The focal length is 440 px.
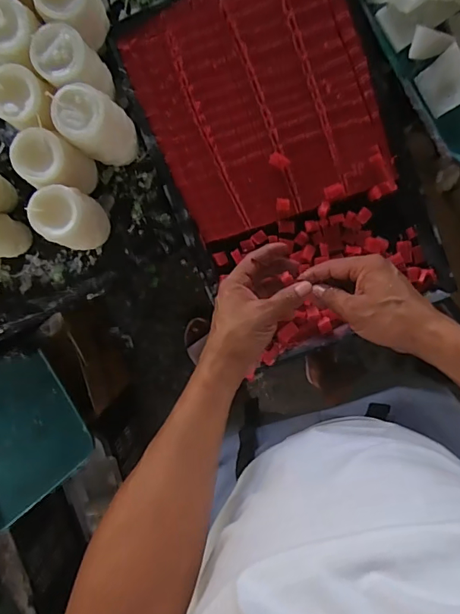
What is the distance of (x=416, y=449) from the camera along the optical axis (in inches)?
14.83

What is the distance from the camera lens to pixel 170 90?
558mm

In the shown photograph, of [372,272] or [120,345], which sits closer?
[372,272]

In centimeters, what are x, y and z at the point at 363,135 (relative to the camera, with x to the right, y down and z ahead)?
(16.6, -21.4, 54.8)

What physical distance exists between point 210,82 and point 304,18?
0.445 feet

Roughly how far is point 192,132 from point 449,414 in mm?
476

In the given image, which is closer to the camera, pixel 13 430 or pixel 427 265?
pixel 427 265

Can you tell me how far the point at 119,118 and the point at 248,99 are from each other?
0.164 metres

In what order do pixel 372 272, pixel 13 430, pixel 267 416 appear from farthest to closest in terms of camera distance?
1. pixel 13 430
2. pixel 267 416
3. pixel 372 272

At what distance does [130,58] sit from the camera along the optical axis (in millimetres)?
556

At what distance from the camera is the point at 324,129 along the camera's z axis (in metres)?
0.549

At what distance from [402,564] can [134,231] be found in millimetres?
487

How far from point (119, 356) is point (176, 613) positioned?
41.27 inches

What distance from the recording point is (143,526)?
13.47 inches

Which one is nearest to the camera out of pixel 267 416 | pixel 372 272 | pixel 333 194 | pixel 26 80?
pixel 372 272

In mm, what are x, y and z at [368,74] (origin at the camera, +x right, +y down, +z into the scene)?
(170, -284, 536)

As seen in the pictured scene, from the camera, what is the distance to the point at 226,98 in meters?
0.555

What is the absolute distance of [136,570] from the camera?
32.2cm

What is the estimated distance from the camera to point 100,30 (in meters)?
0.539

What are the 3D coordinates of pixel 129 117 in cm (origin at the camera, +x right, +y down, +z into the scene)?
(-12.9, -24.3, 56.4)

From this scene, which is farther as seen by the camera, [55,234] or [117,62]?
[117,62]

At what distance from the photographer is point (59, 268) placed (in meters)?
0.618

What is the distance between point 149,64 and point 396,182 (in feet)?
1.137
